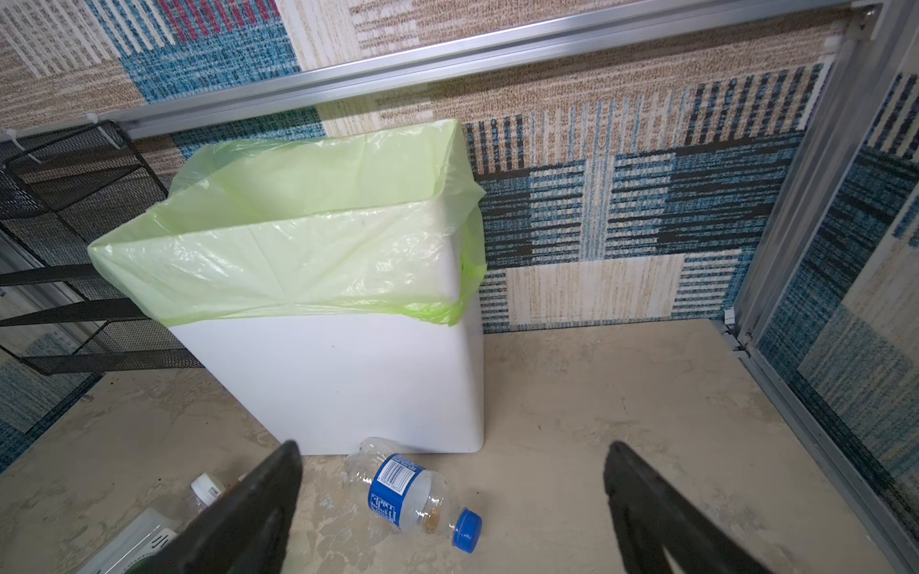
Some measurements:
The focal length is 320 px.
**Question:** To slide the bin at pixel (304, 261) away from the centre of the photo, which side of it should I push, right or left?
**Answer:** right

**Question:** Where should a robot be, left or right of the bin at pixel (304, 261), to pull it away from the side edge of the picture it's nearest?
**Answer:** right

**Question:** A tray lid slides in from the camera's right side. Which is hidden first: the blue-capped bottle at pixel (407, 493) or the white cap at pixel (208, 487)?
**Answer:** the blue-capped bottle

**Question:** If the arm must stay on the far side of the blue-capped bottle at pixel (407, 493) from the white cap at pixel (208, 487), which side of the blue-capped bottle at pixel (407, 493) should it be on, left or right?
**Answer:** right

